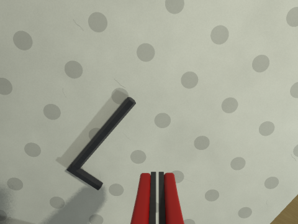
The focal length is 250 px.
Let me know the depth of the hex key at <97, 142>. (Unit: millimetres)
The camera is 183 mm from the hex key at <97, 142>.
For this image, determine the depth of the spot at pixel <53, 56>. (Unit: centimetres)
Its depth is about 16.9 cm.
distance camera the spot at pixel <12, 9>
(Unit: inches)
It's about 6.3 in away.
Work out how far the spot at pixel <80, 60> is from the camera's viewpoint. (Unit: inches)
Close to 6.7 in.
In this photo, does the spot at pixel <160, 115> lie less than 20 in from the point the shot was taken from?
Yes.
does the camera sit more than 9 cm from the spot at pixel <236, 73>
Yes.
